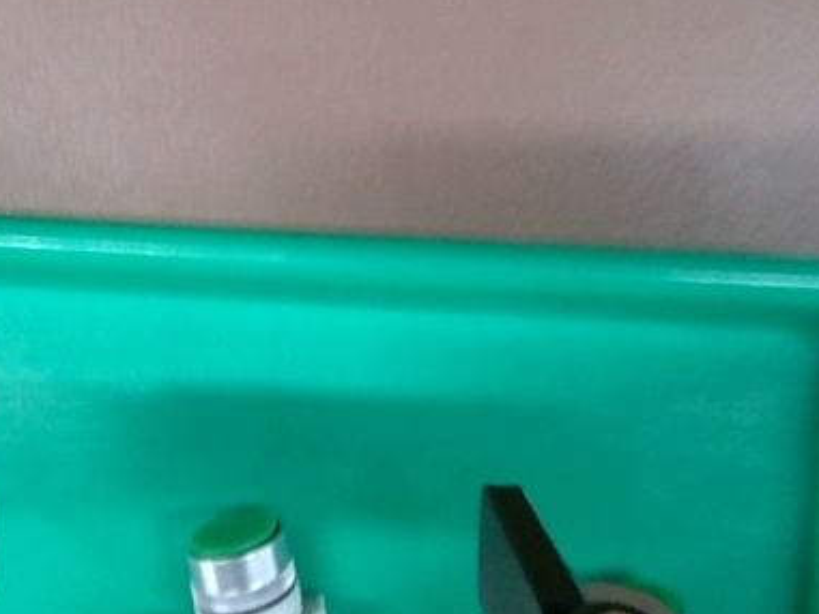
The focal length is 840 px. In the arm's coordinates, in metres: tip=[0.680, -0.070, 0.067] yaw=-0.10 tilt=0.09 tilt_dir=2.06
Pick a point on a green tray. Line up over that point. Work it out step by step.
Green tray: pixel (734, 430)
Spot straight below the gripper: (263, 443)
Error right in the image ≈ 0.126 m
Error up in the image ≈ 0.004 m
Image right, in the arm's axes = (cos(yaw), sin(yaw)) = (cos(-0.10), sin(-0.10)) = (0.995, -0.100)
Image up, in the arm's axes = (-sin(yaw), cos(yaw)) = (0.100, 0.995)
Move = error right × image right + error up × image up = 0.126 × (0.995, -0.100) + 0.004 × (0.100, 0.995) = (0.126, -0.009) m
Goal = tip + move = (0.680, -0.070) + (0.126, -0.009) = (0.806, -0.079) m
Length of the move = √(0.126² + (-0.009)²) = 0.126 m
Lined up before the move (within 0.02 m)? 0.126 ≥ 0.02, so no
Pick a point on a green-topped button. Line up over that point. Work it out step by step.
Green-topped button: pixel (241, 531)
Spot straight below the gripper: (263, 443)
Error right in the image ≈ -0.005 m
Error up in the image ≈ -0.020 m
Image right, in the arm's axes = (cos(yaw), sin(yaw)) = (cos(-0.10), sin(-0.10)) = (0.995, -0.100)
Image up, in the arm's axes = (-sin(yaw), cos(yaw)) = (0.100, 0.995)
Move = error right × image right + error up × image up = -0.005 × (0.995, -0.100) + (-0.020) × (0.100, 0.995) = (-0.007, -0.019) m
Goal = tip + move = (0.680, -0.070) + (-0.007, -0.019) = (0.673, -0.089) m
Length of the move = √((-0.007)² + (-0.019)²) = 0.02025 m
Lined up before the move (within 0.02 m)? 0.02025 ≥ 0.02, so no
